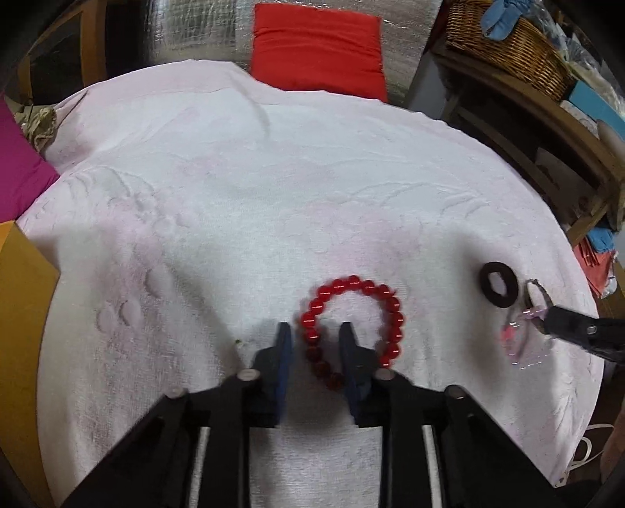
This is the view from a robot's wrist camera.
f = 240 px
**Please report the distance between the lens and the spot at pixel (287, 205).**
6.7 in.

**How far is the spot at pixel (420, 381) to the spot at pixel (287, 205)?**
5.8 in.

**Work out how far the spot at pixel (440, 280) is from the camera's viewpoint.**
6.0 in.

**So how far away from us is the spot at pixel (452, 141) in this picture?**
14.3 in.

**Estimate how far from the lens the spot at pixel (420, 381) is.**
4.5 in.

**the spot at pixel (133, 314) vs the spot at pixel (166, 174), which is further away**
The spot at pixel (166, 174).

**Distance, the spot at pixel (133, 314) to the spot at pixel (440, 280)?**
7.9 in.

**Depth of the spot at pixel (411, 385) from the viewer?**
2.8 in.

